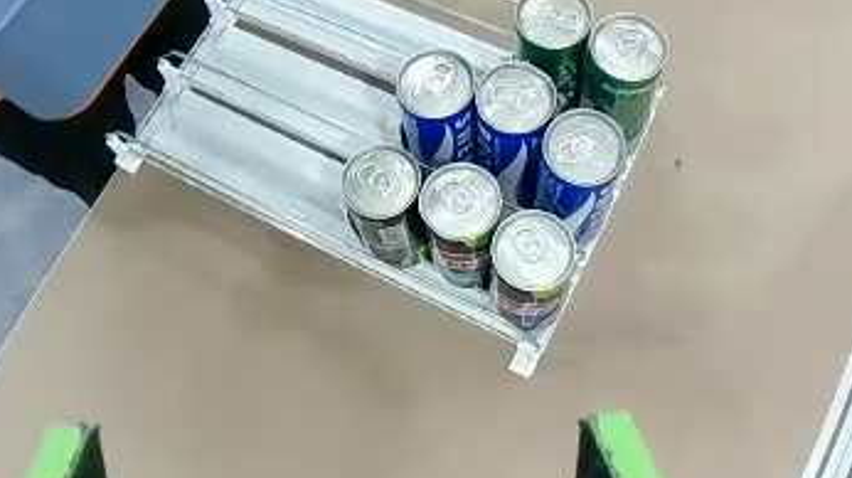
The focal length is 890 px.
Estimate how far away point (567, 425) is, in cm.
60.1
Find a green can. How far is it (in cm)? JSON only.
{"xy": [626, 52], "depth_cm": 55.0}
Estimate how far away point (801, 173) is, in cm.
64.4
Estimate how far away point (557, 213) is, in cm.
57.9
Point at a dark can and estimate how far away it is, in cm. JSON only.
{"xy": [518, 97], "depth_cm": 55.0}
